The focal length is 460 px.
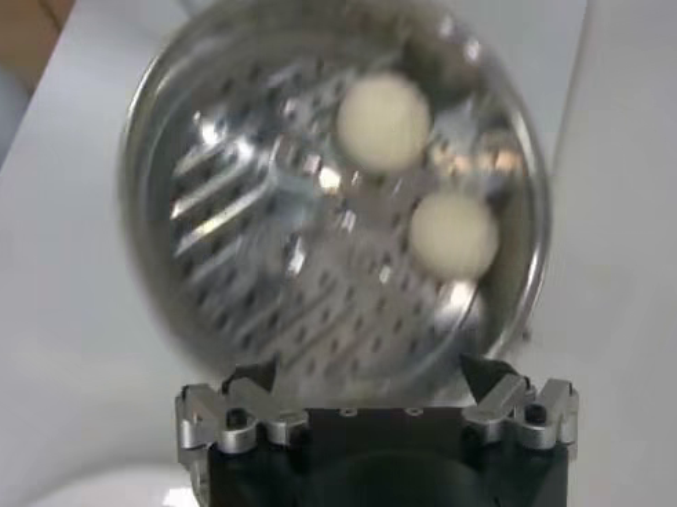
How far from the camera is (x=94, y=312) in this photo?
1.423 feet

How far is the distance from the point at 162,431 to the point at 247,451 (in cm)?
34.6

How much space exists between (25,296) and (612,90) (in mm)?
711

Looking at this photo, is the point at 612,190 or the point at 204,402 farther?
the point at 612,190

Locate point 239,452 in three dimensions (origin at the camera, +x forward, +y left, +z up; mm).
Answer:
(143, 31, -63)

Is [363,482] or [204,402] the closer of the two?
[363,482]

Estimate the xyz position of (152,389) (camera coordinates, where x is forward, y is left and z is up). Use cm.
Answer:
(44.2, 18.1, -13.2)

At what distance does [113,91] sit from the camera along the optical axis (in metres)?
0.46

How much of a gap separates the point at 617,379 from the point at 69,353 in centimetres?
56.9

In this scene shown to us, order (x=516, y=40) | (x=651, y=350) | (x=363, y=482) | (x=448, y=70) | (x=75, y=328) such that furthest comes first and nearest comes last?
(x=516, y=40) > (x=651, y=350) > (x=75, y=328) > (x=448, y=70) > (x=363, y=482)

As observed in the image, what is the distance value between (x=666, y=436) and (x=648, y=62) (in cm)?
44.0

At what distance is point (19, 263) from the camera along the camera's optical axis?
0.42 m

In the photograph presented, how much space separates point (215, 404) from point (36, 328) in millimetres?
349

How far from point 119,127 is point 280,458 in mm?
419

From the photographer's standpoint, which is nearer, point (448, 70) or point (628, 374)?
point (448, 70)

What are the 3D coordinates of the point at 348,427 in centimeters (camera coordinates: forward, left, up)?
(15.6, -0.3, -6.0)

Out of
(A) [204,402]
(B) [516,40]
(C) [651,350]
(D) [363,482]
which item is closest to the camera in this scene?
(D) [363,482]

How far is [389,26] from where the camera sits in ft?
1.06

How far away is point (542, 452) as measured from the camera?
14.4 cm

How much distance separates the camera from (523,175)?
13.49 inches

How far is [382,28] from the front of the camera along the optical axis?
325 mm

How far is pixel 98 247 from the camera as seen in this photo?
1.445ft

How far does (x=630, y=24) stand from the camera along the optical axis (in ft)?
1.94
